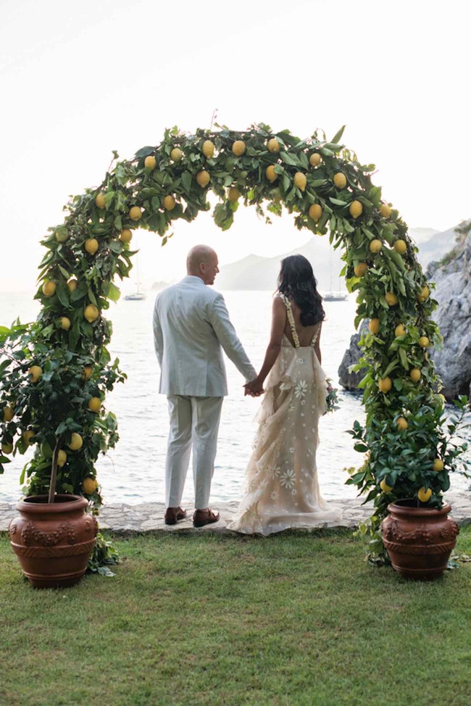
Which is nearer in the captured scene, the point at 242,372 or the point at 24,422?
the point at 24,422

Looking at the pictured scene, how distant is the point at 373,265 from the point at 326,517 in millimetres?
1940

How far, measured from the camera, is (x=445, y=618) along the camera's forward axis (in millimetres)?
4086

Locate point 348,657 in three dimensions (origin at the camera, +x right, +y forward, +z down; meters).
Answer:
(0.51, 3.63, 1.39)

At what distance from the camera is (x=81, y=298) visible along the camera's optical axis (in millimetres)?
4887

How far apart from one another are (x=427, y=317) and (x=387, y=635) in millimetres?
2089

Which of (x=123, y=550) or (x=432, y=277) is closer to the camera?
(x=123, y=550)

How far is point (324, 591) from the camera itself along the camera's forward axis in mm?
4520

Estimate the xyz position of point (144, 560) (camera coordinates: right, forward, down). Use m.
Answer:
(-0.59, 5.12, 1.34)

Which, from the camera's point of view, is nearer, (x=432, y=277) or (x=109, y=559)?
(x=109, y=559)

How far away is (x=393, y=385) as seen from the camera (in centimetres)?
500

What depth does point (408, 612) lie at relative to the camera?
164 inches

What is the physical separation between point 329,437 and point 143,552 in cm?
834

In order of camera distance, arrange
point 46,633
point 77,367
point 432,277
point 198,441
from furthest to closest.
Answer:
point 432,277
point 198,441
point 77,367
point 46,633

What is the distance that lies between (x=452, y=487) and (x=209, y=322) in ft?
14.8

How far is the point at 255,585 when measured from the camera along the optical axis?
4.65m

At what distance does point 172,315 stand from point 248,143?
1344 millimetres

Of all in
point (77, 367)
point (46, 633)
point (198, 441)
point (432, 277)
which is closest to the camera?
point (46, 633)

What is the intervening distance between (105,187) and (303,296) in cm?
157

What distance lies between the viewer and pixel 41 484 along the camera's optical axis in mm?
4938

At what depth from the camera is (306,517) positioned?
581 cm

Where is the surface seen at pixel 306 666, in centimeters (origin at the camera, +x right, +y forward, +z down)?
(32, 353, 139)

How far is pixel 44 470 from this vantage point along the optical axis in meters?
4.95
